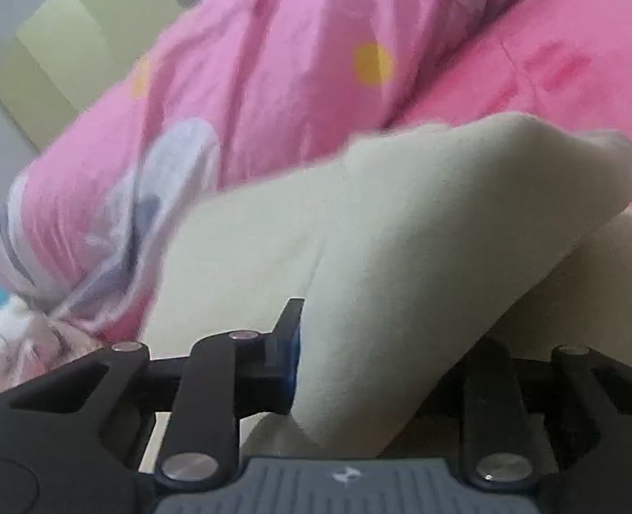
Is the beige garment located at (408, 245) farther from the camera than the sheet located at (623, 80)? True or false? false
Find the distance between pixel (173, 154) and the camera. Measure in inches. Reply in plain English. The depth of pixel (173, 154) is 22.5 inches.
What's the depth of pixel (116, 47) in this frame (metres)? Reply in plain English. Pixel (116, 47) sits 2.113 metres from the camera.
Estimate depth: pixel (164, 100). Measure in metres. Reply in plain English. Measured from the camera, pixel (164, 100) is 0.602 metres away.
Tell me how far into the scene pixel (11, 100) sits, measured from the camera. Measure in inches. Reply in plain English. The range from the camera to pixel (11, 100) is 87.7 inches.
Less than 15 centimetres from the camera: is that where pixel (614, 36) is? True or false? false
